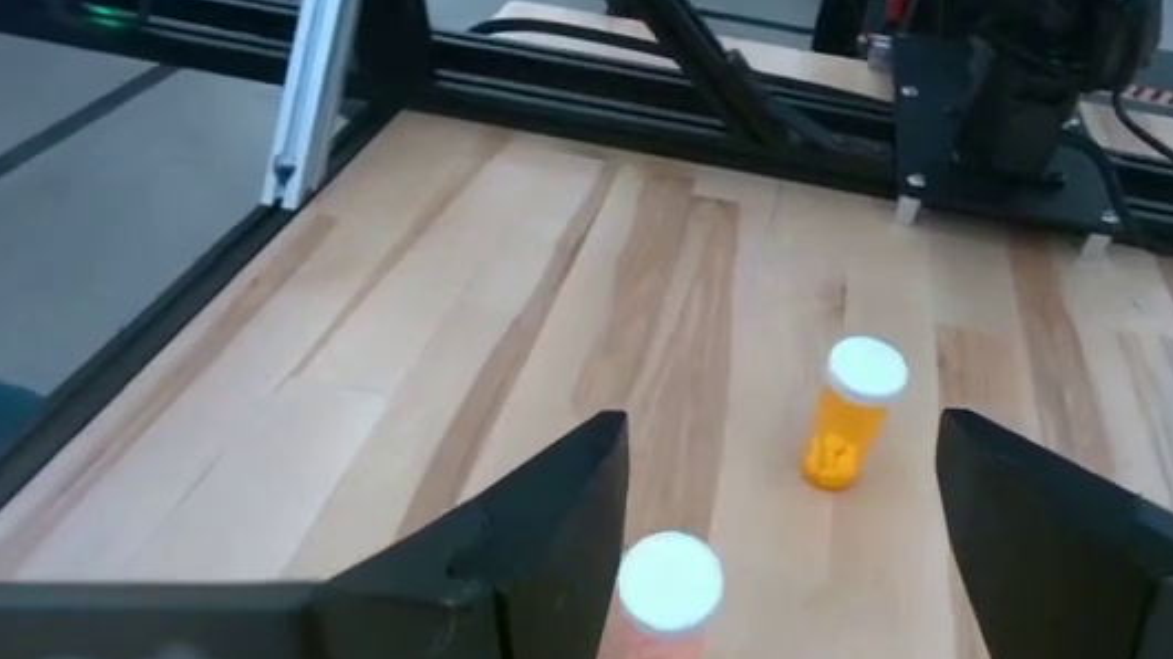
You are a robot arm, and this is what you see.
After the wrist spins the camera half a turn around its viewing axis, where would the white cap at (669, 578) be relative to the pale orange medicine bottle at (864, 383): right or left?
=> Right.
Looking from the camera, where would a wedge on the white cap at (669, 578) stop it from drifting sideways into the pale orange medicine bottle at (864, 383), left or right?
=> Right.
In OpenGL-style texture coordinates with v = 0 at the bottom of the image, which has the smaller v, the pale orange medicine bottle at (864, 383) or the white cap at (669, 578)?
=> The white cap.
